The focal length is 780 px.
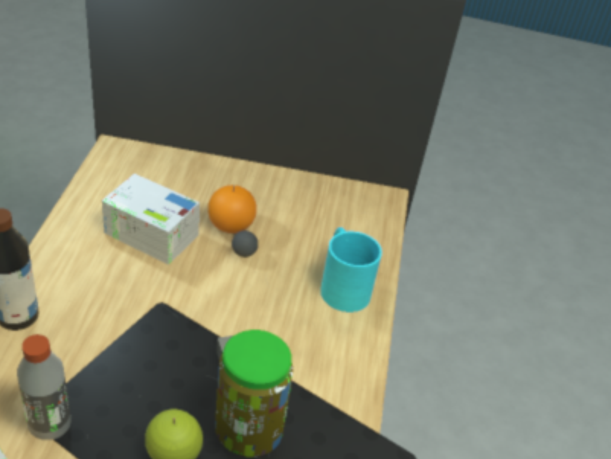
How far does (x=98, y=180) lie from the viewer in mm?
1252

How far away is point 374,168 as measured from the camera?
4.286ft

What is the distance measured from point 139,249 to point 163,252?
4.8 centimetres

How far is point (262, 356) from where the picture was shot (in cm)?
83.8

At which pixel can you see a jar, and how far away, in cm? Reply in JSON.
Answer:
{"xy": [253, 392], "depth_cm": 82.2}

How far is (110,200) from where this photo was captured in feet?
3.666

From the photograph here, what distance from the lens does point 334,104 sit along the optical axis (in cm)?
124.0

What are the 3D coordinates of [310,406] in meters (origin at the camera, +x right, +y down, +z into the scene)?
(0.005, 0.217, 0.969)

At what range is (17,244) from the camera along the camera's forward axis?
0.921 metres

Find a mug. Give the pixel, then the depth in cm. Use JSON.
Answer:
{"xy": [348, 279], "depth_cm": 105.8}

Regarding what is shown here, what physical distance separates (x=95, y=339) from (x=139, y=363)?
0.074 m

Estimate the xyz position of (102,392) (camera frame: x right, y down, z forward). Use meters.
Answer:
(-0.250, 0.203, 0.940)

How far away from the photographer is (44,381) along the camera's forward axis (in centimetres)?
81.6

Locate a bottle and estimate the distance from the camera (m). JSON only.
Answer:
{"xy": [43, 389], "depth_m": 0.818}

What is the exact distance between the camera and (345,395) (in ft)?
3.252
